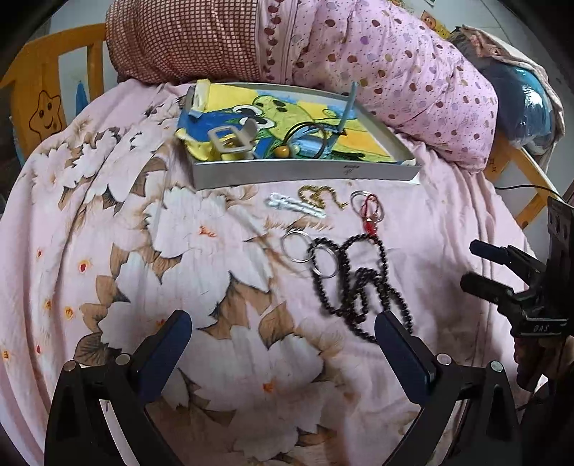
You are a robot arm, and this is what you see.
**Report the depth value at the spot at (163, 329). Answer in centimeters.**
about 8.3 cm

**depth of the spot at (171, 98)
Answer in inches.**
about 11.9 in

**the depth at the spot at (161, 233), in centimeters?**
about 15.6 cm

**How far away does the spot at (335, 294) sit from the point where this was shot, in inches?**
about 6.6 in

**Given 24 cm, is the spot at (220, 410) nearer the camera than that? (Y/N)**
Y

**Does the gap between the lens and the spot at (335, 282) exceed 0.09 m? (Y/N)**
Y

